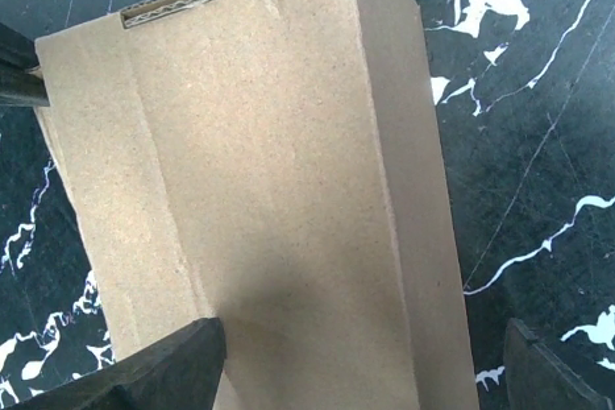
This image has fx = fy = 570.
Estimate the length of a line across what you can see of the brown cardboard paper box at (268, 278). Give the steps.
Real size ≈ 9.9 cm
Opposite edges: (104, 304), (454, 249)
Size in pixels = √((454 − 104)² + (304 − 249)²) = 354 px
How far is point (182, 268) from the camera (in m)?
0.147
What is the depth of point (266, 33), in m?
0.124
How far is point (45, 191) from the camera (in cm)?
22.5
